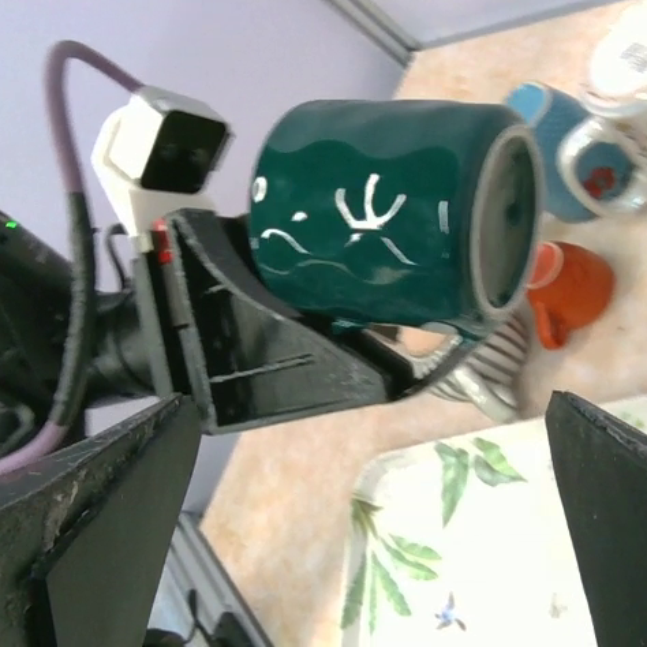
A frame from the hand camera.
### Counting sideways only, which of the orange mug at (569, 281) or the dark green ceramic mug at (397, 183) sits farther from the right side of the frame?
the dark green ceramic mug

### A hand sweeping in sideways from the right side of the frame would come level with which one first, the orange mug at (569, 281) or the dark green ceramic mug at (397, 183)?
the orange mug

